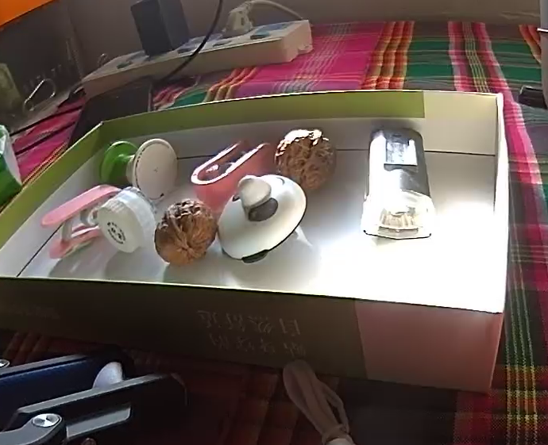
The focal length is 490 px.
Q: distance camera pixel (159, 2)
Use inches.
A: 19 inches
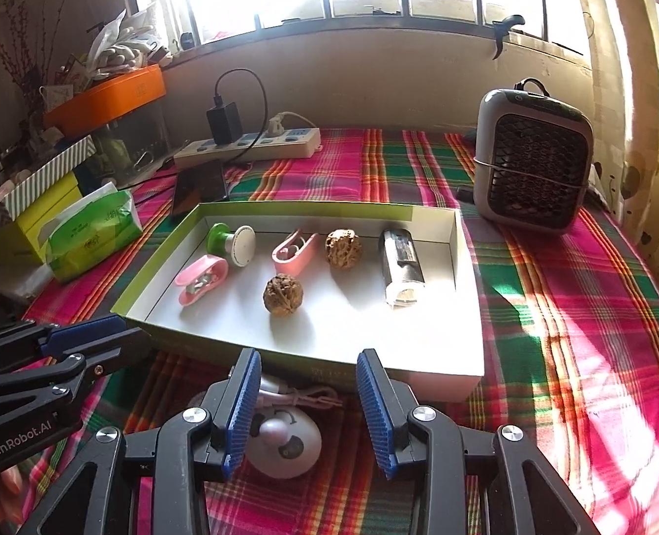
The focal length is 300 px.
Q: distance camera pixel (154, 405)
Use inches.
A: 6 inches
